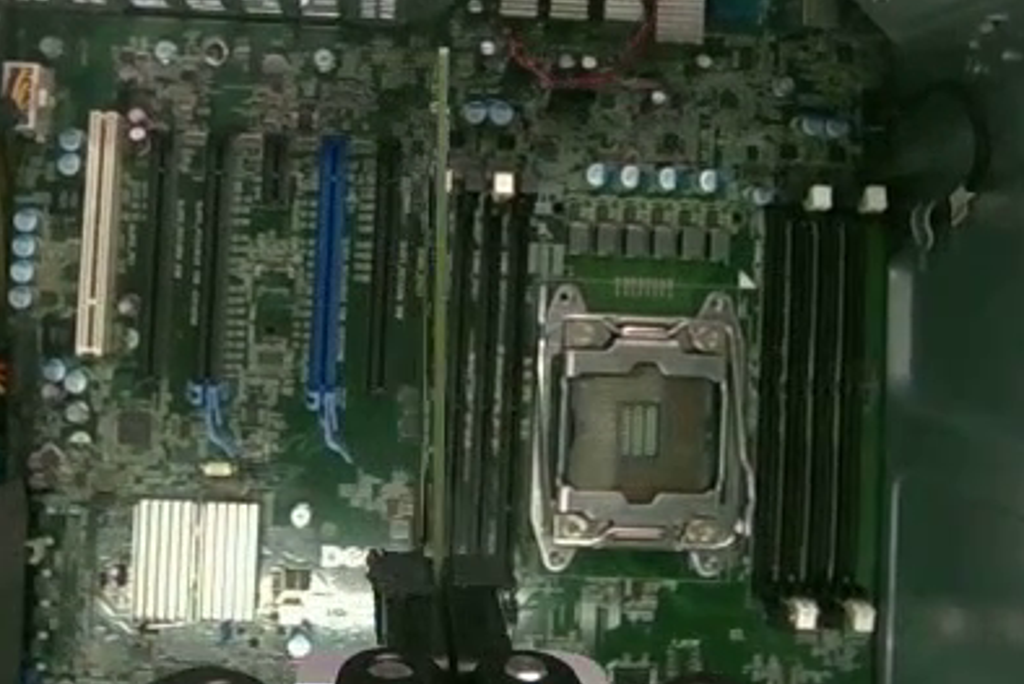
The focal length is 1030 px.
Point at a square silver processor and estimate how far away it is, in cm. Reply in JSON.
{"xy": [638, 433], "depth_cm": 36.9}
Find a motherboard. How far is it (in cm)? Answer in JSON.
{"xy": [510, 282], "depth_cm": 37.1}
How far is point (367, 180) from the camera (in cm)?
37.4
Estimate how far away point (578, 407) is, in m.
0.369
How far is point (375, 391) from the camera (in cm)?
36.2
